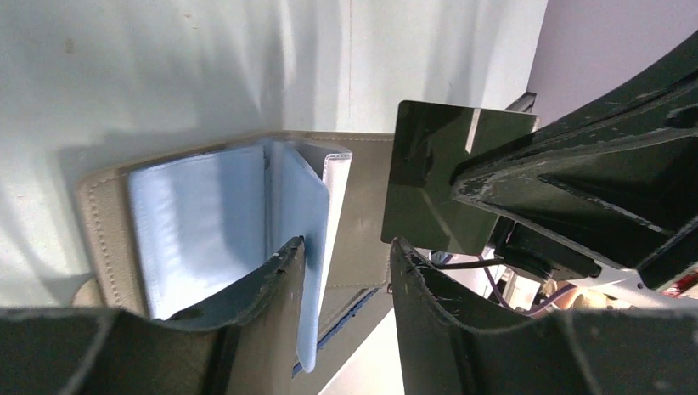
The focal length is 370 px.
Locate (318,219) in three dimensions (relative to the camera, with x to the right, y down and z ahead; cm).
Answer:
(-1.2, 0.8, 14.1)

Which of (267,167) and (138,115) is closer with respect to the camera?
(138,115)

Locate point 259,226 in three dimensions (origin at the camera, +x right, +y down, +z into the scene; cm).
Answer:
(-4.6, 1.5, 18.7)

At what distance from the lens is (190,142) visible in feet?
0.493

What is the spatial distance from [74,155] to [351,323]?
10.20 inches

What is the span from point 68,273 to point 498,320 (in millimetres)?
142

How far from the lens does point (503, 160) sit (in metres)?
0.147

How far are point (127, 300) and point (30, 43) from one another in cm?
9.8

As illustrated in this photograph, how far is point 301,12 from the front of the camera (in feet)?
0.567

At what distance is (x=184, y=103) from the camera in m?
0.143

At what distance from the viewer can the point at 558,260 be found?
1.072 feet

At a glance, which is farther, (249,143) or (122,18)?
(249,143)

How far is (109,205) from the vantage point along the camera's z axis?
133 mm

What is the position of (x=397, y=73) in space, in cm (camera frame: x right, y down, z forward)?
(3.4, -8.7, 25.8)

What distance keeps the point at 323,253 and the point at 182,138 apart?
7.3 cm

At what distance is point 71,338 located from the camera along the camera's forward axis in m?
0.033

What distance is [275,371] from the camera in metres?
0.085

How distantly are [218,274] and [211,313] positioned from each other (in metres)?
0.111

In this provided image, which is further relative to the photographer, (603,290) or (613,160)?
(603,290)

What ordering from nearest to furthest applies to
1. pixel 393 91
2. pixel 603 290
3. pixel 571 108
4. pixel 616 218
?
pixel 616 218, pixel 393 91, pixel 603 290, pixel 571 108

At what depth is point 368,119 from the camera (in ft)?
0.814

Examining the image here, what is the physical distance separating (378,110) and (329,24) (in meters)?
0.077

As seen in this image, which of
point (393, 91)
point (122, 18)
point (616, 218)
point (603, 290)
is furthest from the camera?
point (603, 290)
